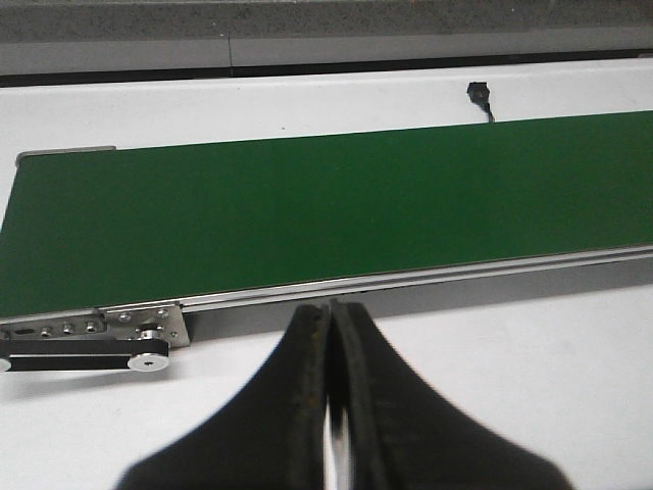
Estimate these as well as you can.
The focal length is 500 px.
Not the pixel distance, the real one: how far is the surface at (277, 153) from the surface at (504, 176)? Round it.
Somewhere around 20 cm.
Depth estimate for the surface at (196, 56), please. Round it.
The depth is 57 cm.
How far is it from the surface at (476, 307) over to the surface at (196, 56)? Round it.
Just about 41 cm.
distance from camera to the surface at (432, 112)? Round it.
Its depth is about 58 cm.
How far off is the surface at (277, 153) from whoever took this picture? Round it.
I'd estimate 43 cm.
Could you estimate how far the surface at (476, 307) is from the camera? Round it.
Maybe 43 cm.
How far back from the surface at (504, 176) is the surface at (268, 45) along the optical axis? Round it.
About 14 cm further away.
